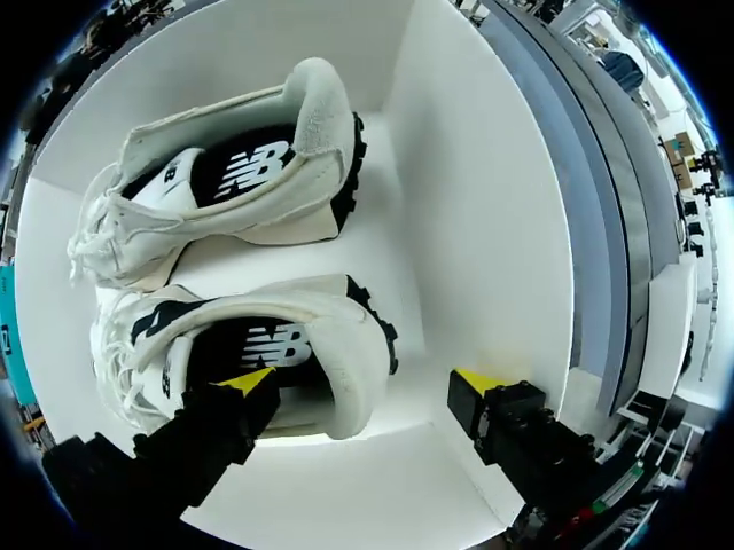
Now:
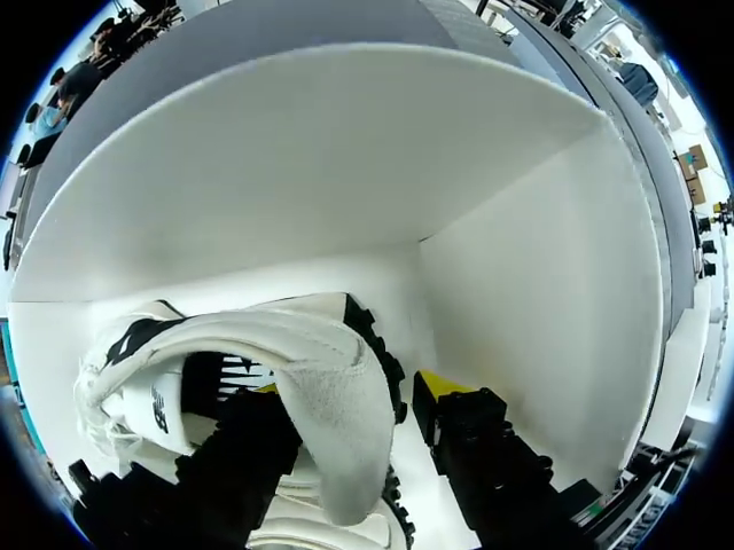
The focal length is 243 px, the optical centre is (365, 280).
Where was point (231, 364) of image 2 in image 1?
[236, 161]
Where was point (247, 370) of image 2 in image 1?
[249, 161]
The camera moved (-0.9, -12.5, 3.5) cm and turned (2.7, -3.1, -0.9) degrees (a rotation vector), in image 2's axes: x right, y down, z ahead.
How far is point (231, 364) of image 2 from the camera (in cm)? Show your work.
Match in image 1: (236, 161)
Lens distortion: too large to triangulate
Depth ≈ 11.2 cm
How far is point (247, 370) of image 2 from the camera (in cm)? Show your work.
Match in image 1: (249, 161)
Lens distortion: too large to triangulate
Depth ≈ 11.2 cm
